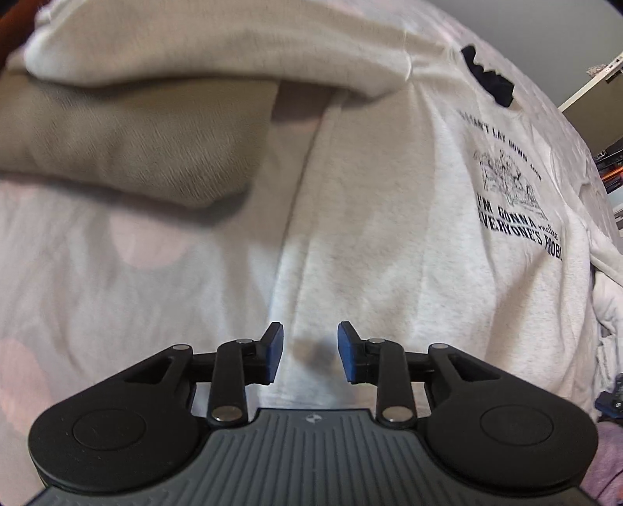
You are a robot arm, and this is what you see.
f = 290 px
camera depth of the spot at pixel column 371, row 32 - 292 millimetres
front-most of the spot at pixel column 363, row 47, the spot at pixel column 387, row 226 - the spot at pixel column 387, row 226
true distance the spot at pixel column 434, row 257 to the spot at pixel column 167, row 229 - 211 millimetres
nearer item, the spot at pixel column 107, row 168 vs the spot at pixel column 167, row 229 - the spot at pixel column 107, row 168
